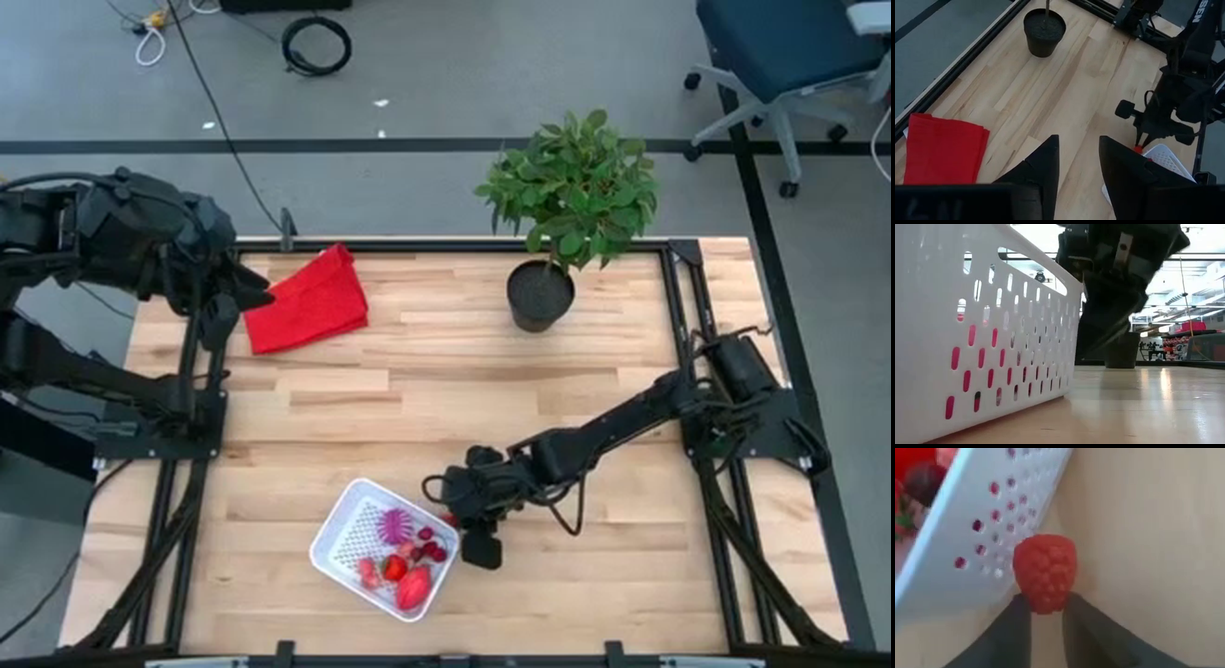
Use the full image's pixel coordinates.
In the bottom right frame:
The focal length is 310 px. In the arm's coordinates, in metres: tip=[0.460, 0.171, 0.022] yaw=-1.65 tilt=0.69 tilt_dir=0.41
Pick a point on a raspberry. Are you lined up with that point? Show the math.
Raspberry: pixel (1044, 571)
Going straight down, the gripper lands at: (1049, 603)
Offset right in the picture ~ 0.003 m
Offset up in the picture ~ 0.009 m
Picture right, in the arm's axes = (cos(yaw), sin(yaw)) = (cos(-1.65), sin(-1.65)) = (-0.079, -0.997)
Picture up, in the arm's axes = (-sin(yaw), cos(yaw)) = (0.997, -0.079)
Move = offset right * picture right + offset up * picture up = 0.003 * (-0.079, -0.997) + 0.009 * (0.997, -0.079) = (0.009, -0.004) m
Target = tip + move = (0.460, 0.171) + (0.009, -0.004) = (0.469, 0.167) m
Distance to move = sqrt(0.009**2 + (-0.004)**2) = 0.010 m
Lined up (within 0.02 m)? 0.010 < 0.02, so yes
